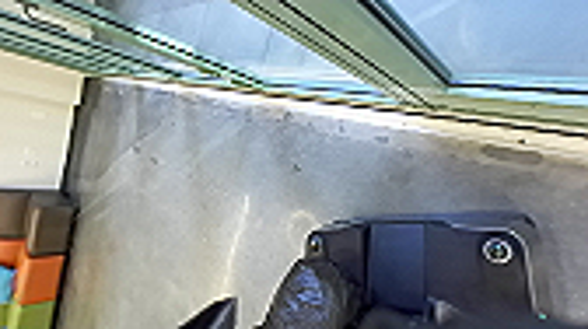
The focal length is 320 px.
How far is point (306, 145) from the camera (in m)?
1.513
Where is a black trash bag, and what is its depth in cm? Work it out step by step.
Position in the image: (316, 299)
Endpoints: (278, 294), (358, 294)
Size in the image = 358 - 278 = 80 px
Physical size ≈ 22.2 cm
Depth = focal length · physical size / size in the image = 320 · 22.2 / 80 = 88.8 cm
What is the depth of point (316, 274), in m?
0.871
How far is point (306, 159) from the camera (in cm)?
150.2
